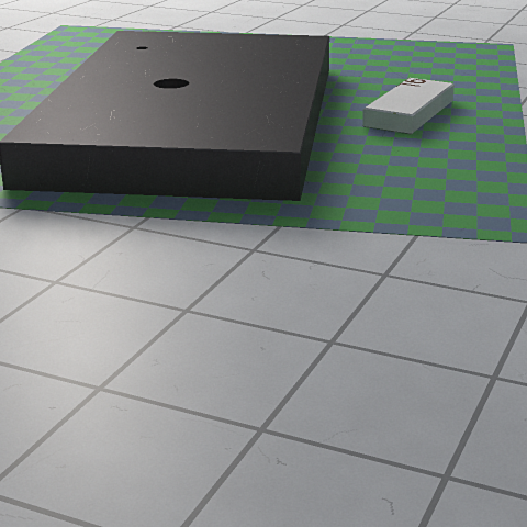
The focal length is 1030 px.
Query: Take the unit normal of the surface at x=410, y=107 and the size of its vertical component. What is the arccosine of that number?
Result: Around 1°.
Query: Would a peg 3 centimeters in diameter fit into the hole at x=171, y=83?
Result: No.
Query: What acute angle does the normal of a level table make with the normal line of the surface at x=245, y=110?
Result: Around 0°.
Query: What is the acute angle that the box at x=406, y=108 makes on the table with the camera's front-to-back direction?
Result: Around 28°.
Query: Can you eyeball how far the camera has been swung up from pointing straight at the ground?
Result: Around 64°.
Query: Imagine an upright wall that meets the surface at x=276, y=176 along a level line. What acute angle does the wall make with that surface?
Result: Around 0°.
